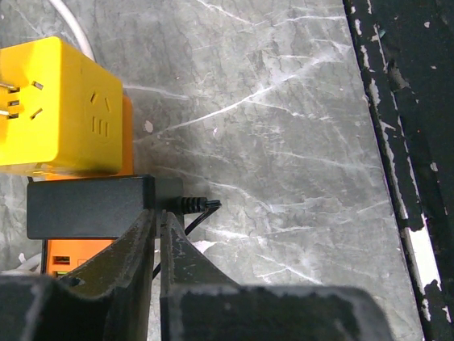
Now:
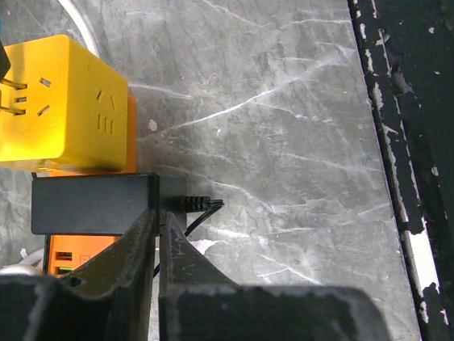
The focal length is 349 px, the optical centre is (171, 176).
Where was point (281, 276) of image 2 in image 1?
[281, 276]
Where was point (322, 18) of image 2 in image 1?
[316, 15]
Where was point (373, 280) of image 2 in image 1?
[374, 279]
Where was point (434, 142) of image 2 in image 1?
[432, 137]
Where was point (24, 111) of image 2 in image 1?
[17, 115]
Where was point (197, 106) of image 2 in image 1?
[192, 106]
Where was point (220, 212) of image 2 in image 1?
[218, 212]
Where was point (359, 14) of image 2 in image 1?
[353, 9]
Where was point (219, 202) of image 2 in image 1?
[216, 203]
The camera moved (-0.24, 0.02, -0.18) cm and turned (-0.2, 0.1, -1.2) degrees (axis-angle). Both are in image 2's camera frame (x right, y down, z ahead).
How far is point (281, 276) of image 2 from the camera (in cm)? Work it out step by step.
Same point in image 1: (281, 276)
Lens distortion: small
Corrected for the turn = (281, 276) rotated by (0.2, -0.1, 1.2) degrees = (278, 277)
Shift in x = 278 − 281 = -3 px, too small to triangulate
Depth by eye ≈ 20.8 cm
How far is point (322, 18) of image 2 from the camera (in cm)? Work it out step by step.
Same point in image 1: (316, 15)
Lens distortion: small
Corrected for the turn = (316, 15) rotated by (0.2, -0.1, 1.2) degrees = (319, 17)
Shift in x = 319 − 322 = -3 px, too small to triangulate
Depth by eye ≈ 21.1 cm
